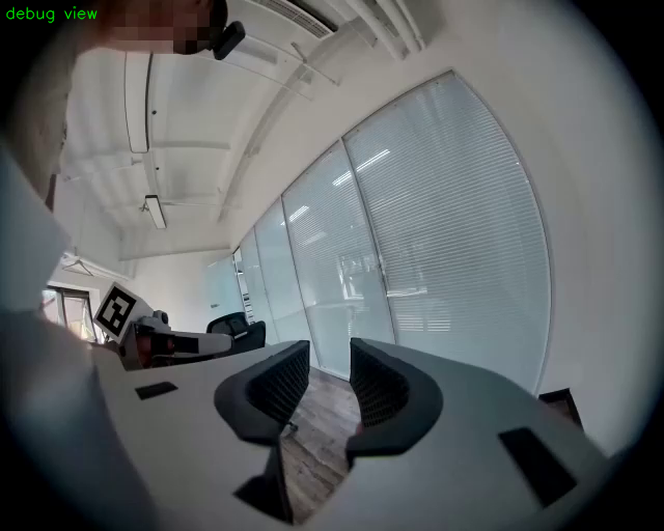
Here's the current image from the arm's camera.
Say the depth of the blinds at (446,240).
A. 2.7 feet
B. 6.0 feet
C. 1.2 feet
A
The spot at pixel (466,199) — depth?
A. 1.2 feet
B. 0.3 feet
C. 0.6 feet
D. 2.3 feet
D
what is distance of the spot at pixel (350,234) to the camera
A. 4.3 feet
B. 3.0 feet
A
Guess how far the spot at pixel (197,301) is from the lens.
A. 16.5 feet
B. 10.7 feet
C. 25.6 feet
B
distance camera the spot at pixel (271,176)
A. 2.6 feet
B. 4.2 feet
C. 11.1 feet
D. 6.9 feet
D
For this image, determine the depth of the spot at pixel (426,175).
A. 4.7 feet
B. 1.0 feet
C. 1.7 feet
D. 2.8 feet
D
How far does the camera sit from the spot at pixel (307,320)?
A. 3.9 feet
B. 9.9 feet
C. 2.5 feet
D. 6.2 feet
D
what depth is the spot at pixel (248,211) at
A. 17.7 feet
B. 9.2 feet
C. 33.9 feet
B
